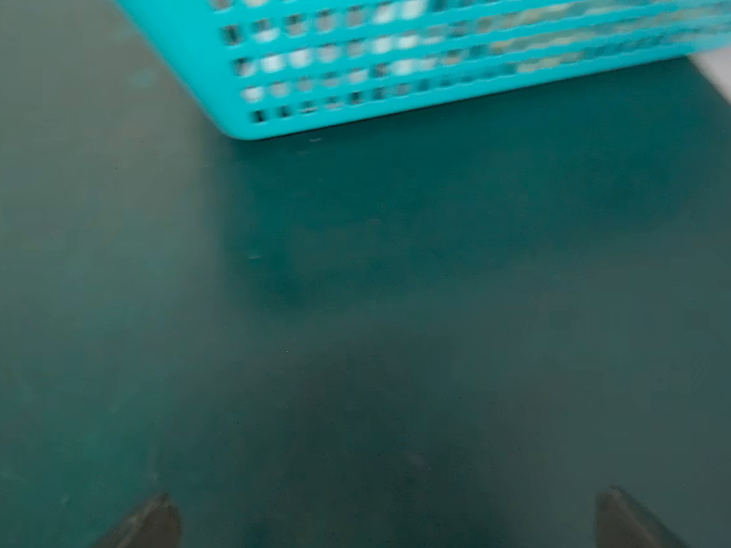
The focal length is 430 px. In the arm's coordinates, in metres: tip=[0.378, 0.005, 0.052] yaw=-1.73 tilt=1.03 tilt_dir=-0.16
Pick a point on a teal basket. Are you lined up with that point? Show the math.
Teal basket: at (416, 37)
Spot straight below the gripper: (371, 528)
Gap right in the picture ≈ 0.018 m
Gap up in the picture ≈ 0.164 m
Picture right, in the arm's axes = (cos(yaw), sin(yaw)) = (cos(-1.73), sin(-1.73)) = (-0.159, -0.987)
Picture up, in the arm's axes = (-sin(yaw), cos(yaw)) = (0.987, -0.159)
Move = gap right · picture right + gap up · picture up = 0.018 · (-0.159, -0.987) + 0.164 · (0.987, -0.159) = (0.159, -0.044) m
New position = tip + move = (0.378, 0.005) + (0.159, -0.044) = (0.537, -0.039) m
Distance to move = √(0.159² + (-0.044)²) = 0.165 m
Lined up (within 0.02 m)? 0.165 ≥ 0.02, so no
